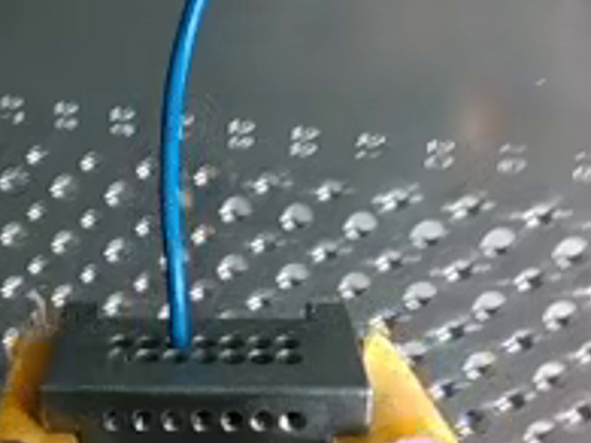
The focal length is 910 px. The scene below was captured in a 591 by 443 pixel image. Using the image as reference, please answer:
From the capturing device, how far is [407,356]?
0.296 m

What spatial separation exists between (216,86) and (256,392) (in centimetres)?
18.4

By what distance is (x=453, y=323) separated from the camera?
0.949 feet

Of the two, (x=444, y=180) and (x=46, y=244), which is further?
(x=46, y=244)

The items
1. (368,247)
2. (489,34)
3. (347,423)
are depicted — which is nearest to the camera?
(347,423)

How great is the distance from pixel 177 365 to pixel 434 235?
17.8 cm

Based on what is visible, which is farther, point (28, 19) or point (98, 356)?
point (28, 19)

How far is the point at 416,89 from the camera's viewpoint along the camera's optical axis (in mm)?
272

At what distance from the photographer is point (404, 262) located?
287 millimetres

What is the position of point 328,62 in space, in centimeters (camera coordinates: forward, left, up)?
(27.5, -1.0, 4.7)

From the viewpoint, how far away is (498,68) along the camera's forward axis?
0.874 feet

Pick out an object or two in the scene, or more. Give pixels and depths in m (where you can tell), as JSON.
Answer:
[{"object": "blue cable", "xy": [174, 125]}, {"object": "connector", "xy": [204, 377], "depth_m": 0.113}]

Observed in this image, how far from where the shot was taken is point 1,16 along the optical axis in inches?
11.43

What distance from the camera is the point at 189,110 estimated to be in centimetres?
28.7

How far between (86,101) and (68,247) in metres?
0.052

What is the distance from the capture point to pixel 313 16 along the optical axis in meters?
0.272

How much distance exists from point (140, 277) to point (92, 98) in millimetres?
62

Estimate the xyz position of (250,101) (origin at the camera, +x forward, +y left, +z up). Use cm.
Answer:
(28.2, 1.4, 3.7)
